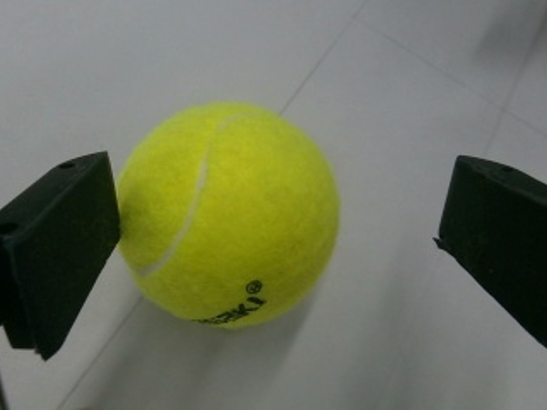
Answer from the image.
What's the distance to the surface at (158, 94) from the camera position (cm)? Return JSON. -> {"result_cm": 16.0}
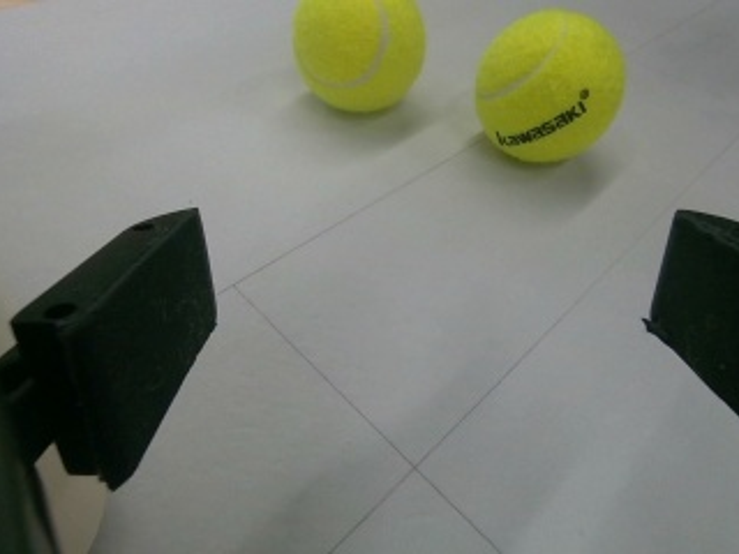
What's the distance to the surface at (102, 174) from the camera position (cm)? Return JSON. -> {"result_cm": 22.2}
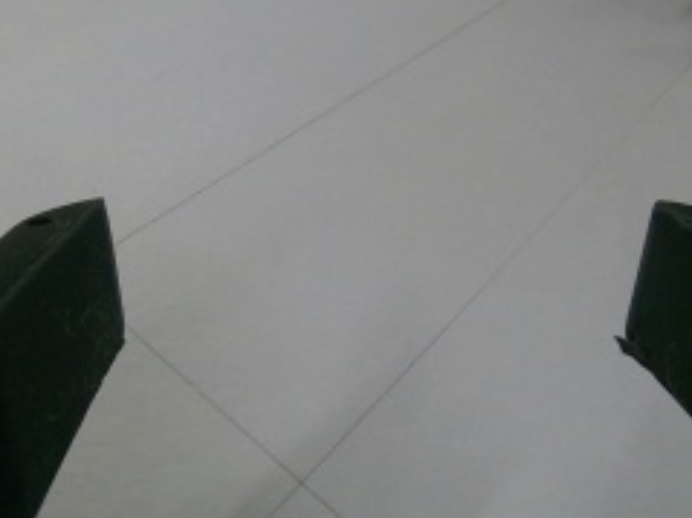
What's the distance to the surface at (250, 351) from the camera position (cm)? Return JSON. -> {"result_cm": 16.8}
